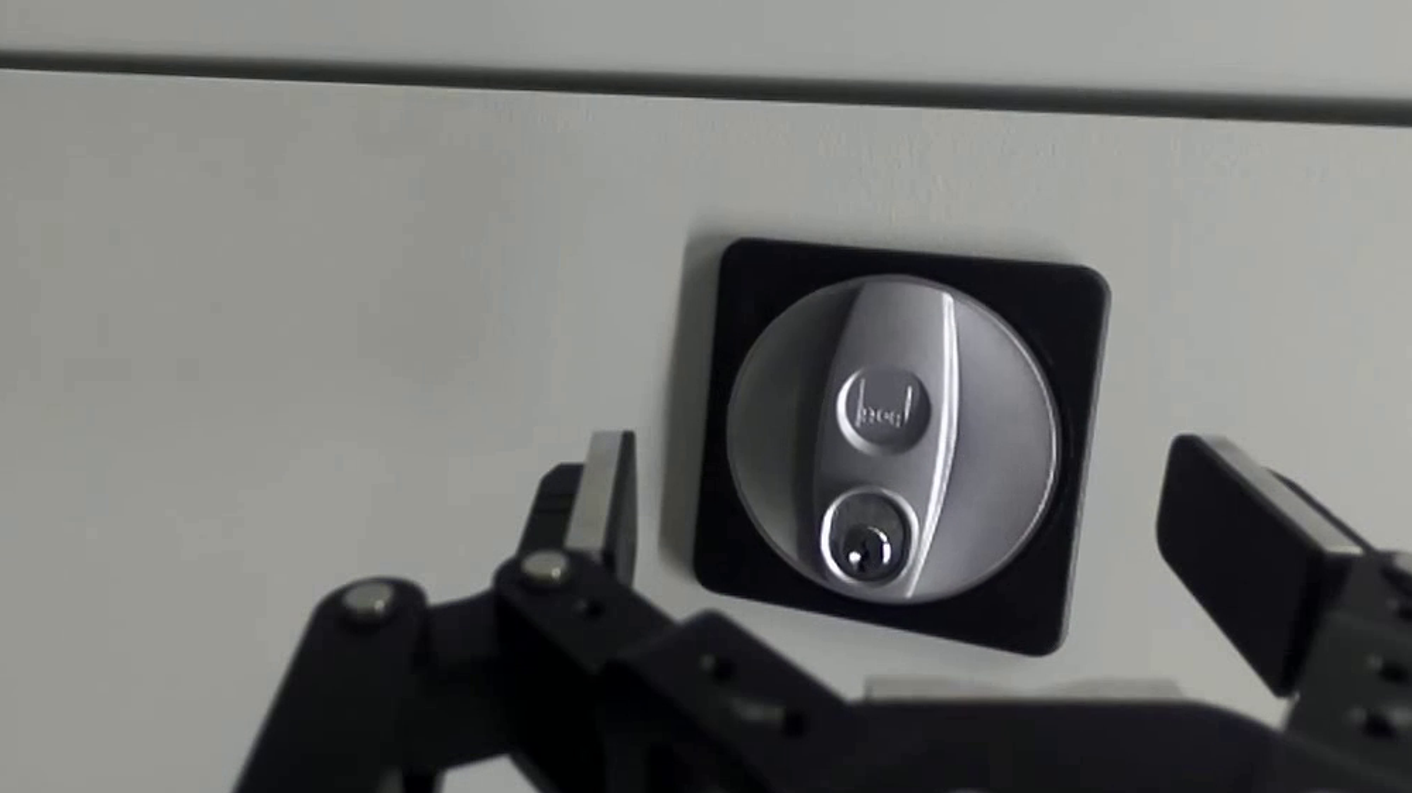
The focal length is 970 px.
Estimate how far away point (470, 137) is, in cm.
25.4
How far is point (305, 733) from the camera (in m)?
0.09
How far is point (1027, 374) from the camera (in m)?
0.21
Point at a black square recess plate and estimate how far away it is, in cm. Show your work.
Pixel: (1048, 295)
Edge pixels: (706, 423), (1085, 463)
Size in the image = √((1085 - 706)² + (463 - 423)²) = 381 px
True size ≈ 8.6 cm
Depth = focal length · true size / size in the image = 970 · 8.6 / 381 = 21.9 cm
